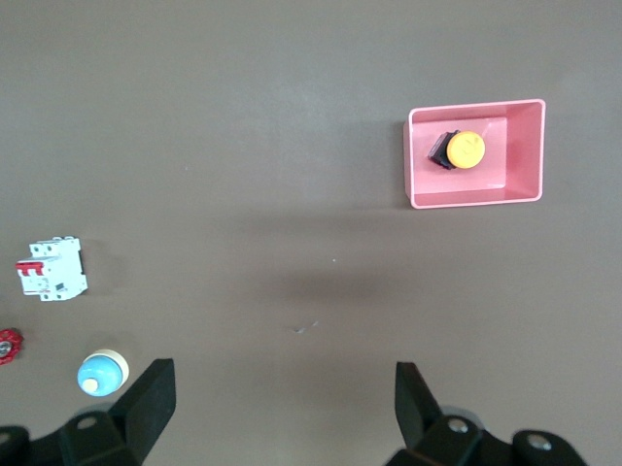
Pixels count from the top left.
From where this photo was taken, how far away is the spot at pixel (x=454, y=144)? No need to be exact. around 0.40 meters
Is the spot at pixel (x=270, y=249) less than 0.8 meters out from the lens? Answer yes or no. yes
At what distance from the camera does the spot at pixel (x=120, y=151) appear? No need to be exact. around 0.49 meters
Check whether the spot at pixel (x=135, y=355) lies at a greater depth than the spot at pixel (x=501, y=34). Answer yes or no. yes
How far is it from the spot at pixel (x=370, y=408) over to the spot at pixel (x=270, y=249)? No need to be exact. around 0.28 meters
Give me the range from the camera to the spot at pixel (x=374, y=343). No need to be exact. around 0.53 meters
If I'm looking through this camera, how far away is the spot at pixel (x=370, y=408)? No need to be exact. around 0.55 meters
